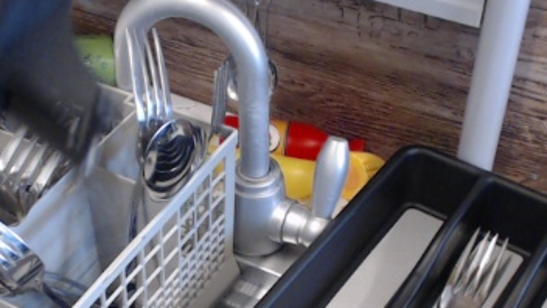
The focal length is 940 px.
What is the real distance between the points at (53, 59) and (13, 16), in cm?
1.6
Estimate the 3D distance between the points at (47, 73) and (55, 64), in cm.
0.5
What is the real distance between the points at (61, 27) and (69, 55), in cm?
1.0
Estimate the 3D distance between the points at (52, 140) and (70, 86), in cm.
2.4
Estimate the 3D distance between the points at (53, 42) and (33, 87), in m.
0.018
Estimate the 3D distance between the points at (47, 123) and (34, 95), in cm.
0.9
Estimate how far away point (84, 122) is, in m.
0.277
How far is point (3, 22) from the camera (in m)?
0.247
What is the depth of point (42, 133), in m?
0.276
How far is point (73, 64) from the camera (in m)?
0.262
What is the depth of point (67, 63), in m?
0.261
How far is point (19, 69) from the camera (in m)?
0.256
